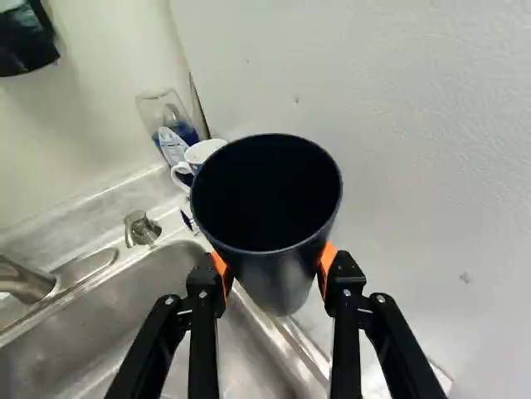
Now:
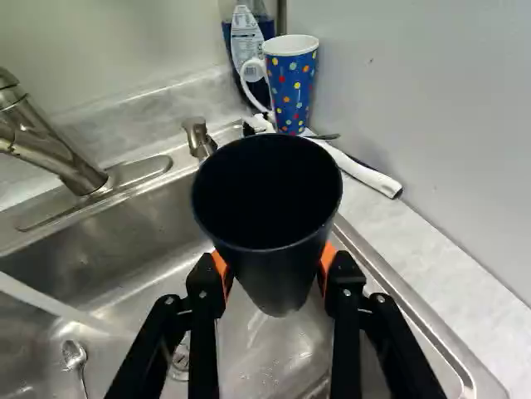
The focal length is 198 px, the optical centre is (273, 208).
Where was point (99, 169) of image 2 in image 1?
[48, 274]
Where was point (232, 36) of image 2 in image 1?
[162, 145]
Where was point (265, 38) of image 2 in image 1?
[189, 145]
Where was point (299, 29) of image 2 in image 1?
[216, 134]
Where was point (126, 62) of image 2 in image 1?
[69, 177]
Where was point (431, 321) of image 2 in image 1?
hidden
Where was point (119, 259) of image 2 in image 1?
[74, 356]
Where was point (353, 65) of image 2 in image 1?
hidden
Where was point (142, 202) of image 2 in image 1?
[90, 298]
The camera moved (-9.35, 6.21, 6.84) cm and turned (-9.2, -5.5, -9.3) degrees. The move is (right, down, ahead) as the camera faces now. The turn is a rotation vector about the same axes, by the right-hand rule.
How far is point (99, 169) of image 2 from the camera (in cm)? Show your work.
In image 1: (48, 274)
Lens distortion: too large to triangulate
Estimated depth ≈ 32.4 cm
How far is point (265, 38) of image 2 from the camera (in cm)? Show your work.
In image 1: (189, 145)
Lens distortion: small
Corrected for the turn = (189, 145) rotated by (9.2, 5.5, 9.3) degrees = (220, 99)
Parallax in y = 99 - 38 = 61 px
Pixels from centre = 99 - 208 = -109 px
Depth = (focal length * move down - pixels from centre * move ahead) / parallax = (198 * 6.21 - (-109) * 6.84) / 61 = (1229.58 - (-745.56)) / 61 = 1975.14 / 61 = 32.4 cm
